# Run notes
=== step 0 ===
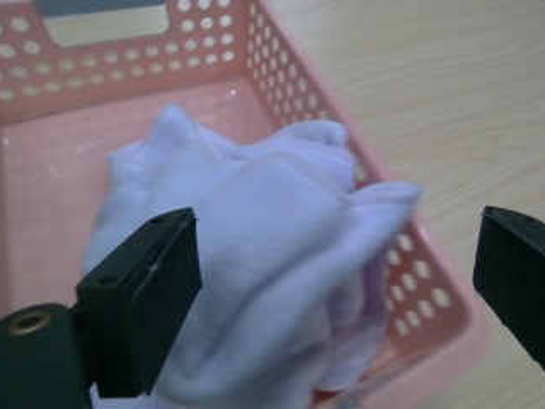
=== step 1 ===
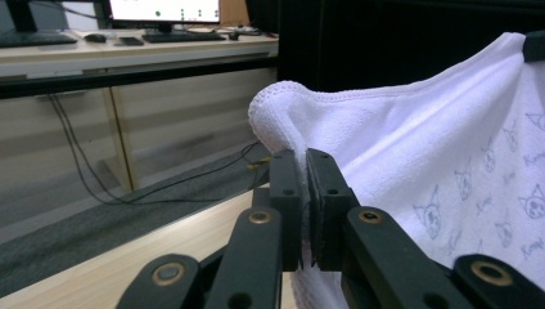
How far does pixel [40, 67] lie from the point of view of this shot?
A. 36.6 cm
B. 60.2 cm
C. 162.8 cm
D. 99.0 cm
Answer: D.
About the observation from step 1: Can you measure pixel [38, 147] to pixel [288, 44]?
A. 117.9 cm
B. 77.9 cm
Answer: A.
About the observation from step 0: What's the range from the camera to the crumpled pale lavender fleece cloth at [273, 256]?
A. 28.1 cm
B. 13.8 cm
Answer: B.
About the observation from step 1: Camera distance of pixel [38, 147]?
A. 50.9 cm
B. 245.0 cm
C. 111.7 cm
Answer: C.
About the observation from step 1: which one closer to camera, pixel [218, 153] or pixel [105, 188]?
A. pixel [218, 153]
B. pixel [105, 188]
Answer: B.
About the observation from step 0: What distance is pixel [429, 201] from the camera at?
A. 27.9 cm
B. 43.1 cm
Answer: A.
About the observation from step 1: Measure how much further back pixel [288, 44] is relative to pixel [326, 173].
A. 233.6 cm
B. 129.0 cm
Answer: B.
